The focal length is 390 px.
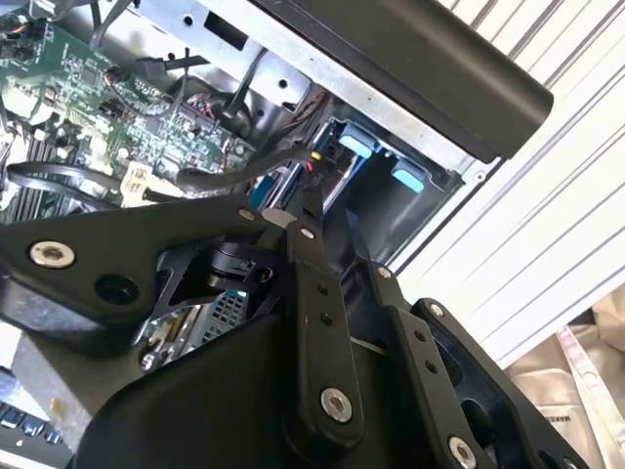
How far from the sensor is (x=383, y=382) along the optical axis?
0.270 feet

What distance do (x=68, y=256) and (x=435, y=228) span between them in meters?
0.16

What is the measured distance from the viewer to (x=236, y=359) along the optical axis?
0.07 meters

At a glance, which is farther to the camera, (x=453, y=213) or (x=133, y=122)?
(x=133, y=122)

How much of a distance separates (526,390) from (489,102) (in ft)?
1.95

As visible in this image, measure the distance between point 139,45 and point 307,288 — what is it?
0.30 metres

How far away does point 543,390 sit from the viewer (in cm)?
58.8

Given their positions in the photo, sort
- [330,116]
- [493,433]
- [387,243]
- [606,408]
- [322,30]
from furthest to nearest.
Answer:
[606,408] → [387,243] → [330,116] → [322,30] → [493,433]

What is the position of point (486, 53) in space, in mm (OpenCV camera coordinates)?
(71, -73, 154)

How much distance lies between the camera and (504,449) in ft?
0.27

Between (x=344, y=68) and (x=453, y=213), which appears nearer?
(x=344, y=68)

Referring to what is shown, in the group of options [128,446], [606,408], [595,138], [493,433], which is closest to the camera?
[128,446]

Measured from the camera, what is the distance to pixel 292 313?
0.273 feet

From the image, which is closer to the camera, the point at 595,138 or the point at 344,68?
the point at 344,68

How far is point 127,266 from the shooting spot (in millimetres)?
72

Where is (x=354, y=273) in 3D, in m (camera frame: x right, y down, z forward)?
(0.014, 0.013, 0.124)

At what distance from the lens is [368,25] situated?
0.482 feet

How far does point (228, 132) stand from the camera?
323mm

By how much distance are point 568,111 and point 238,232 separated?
328 millimetres

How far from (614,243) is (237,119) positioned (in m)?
0.37

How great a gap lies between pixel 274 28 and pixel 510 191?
284 mm

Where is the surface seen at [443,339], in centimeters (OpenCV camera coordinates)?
(3.7, 2.9, 10.6)

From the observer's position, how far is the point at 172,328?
421 millimetres
